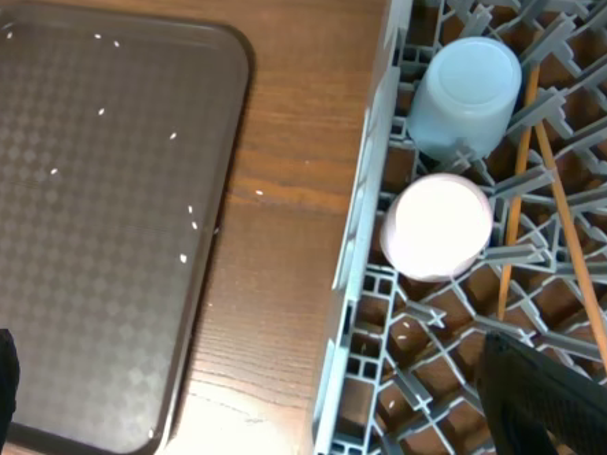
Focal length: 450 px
Sweeping upward from the bottom border of the picture, would the pale pink cup at 439,225 be reached after the light blue cup at 465,92?
no
Measuring sideways from the light blue cup at 465,92, which edge of the frame, right or left, could a ruler reach only in the longest distance?
left
If the centre marker had to be moved to sit on the light blue cup at 465,92, should the marker go right or left?
right
